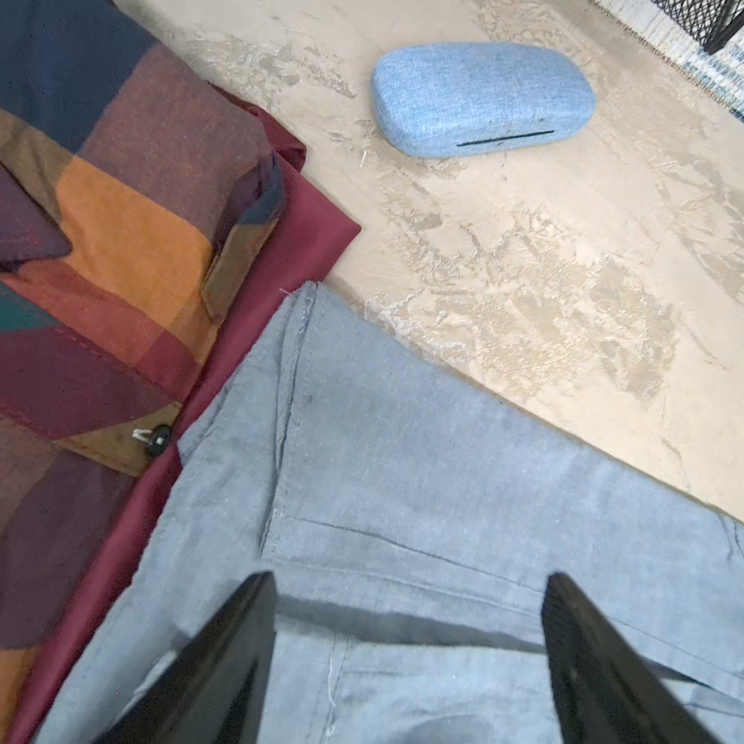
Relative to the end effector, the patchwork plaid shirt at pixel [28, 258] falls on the left.
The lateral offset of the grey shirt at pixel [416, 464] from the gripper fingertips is 7 mm to the right.
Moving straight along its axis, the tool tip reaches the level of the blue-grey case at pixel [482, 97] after 229 mm.
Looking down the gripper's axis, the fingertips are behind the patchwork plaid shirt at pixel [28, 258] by 75 mm.
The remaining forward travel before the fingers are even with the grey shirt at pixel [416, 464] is 106 mm.
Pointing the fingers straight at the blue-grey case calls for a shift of 49 mm to the right and 108 mm up.
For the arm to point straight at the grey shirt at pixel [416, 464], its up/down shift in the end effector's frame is 52 mm down.
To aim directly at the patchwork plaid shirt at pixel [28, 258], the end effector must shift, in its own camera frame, up.
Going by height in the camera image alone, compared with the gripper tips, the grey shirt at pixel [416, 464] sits higher.
